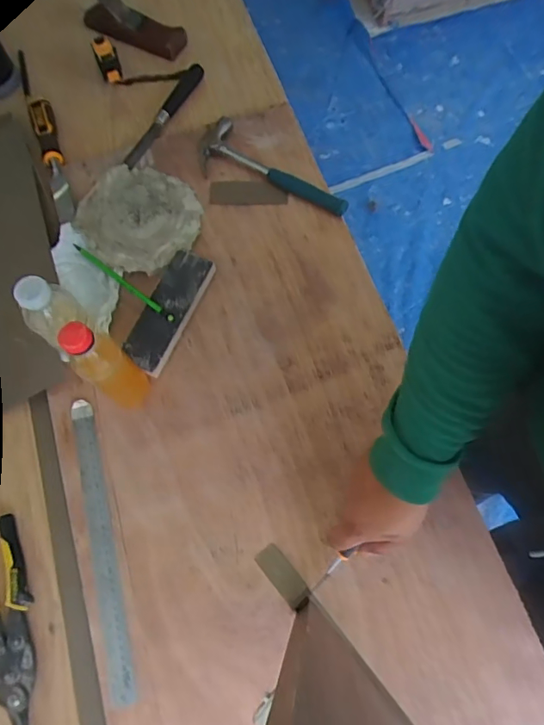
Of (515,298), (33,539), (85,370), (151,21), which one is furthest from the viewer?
(151,21)

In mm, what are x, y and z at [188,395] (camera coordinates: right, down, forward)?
(-109, 43, 644)

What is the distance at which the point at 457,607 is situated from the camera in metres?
0.54

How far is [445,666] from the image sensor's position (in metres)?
0.53

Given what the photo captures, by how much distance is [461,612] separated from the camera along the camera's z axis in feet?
1.77

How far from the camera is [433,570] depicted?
0.55 meters

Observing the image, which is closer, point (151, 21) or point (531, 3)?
point (151, 21)

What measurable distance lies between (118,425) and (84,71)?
0.64 m

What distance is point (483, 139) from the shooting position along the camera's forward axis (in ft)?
5.19

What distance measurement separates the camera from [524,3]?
5.951 feet

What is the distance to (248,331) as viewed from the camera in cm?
64.7

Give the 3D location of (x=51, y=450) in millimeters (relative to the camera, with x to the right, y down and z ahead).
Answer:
(-280, 112, 624)

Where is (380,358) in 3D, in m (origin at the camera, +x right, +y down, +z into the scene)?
(0.140, -0.005, 0.638)

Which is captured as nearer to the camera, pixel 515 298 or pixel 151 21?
pixel 515 298

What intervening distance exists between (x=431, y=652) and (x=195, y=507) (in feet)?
0.99

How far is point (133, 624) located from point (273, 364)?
342 millimetres

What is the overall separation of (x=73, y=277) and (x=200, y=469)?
310 millimetres

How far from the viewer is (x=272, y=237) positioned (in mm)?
721

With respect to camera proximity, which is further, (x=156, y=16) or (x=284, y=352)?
(x=156, y=16)

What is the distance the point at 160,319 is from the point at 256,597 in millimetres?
361

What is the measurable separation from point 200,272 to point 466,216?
1.363 feet

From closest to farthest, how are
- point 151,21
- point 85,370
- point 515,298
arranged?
point 515,298 < point 85,370 < point 151,21

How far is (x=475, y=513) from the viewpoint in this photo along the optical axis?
0.58 metres
